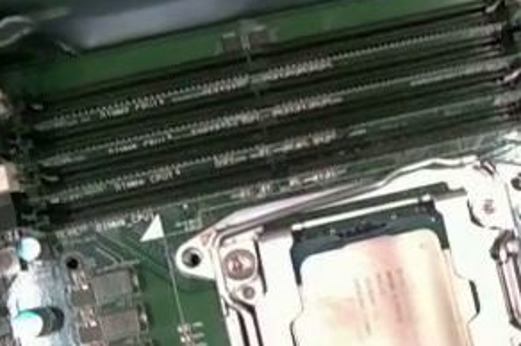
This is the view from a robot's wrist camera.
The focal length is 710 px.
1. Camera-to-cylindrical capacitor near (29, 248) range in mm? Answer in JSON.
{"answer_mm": 184}
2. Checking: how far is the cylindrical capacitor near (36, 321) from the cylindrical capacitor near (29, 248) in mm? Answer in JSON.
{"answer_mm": 19}
